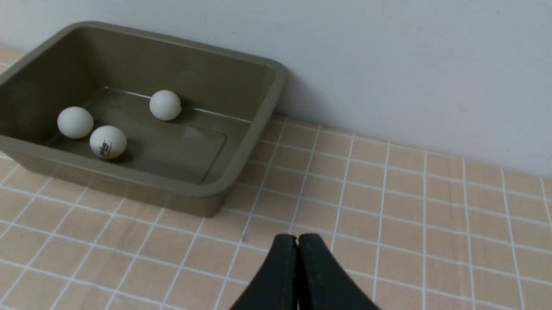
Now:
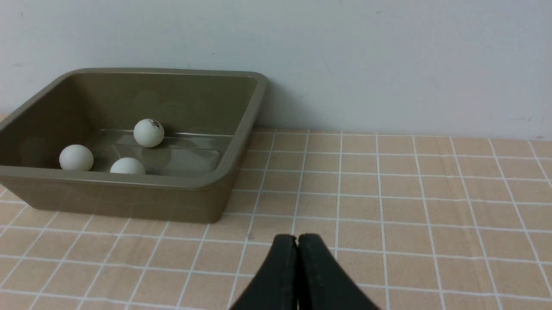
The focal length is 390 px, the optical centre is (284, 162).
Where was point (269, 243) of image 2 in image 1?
[262, 250]
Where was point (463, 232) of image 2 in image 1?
[457, 270]
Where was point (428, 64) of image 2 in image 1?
[458, 85]
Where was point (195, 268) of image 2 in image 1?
[185, 263]
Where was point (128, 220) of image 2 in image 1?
[123, 200]
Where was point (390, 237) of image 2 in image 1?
[383, 263]
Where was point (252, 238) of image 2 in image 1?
[245, 241]
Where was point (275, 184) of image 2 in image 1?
[277, 183]
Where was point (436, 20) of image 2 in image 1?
[478, 43]
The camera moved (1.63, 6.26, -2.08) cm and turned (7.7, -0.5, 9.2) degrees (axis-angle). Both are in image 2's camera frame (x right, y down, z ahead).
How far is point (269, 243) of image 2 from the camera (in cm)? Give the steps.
Same point in image 1: (262, 250)
Lens distortion: small
Corrected for the turn = (262, 250) rotated by (-7.7, 0.5, -9.2) degrees = (284, 309)
Disparity in y = 309 - 243 = 66 px
Pixels from centre = 309 - 162 = 147 px
Depth = (focal length × move down - pixels from centre × move ahead) / disparity = (390 × 6.26 - 147 × (-2.08)) / 66 = (2441.4 - (-305.76)) / 66 = 2747.16 / 66 = 41.6 cm
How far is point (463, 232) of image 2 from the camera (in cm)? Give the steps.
Same point in image 1: (457, 270)
Lens distortion: small
Corrected for the turn = (457, 270) rotated by (-7.7, 0.5, -9.2) degrees = (489, 298)
Disparity in y = 298 - 232 = 66 px
Pixels from centre = 298 - 162 = 136 px
Depth = (focal length × move down - pixels from centre × move ahead) / disparity = (390 × 6.26 - 136 × (-2.08)) / 66 = (2441.4 - (-282.88)) / 66 = 2724.28 / 66 = 41.3 cm
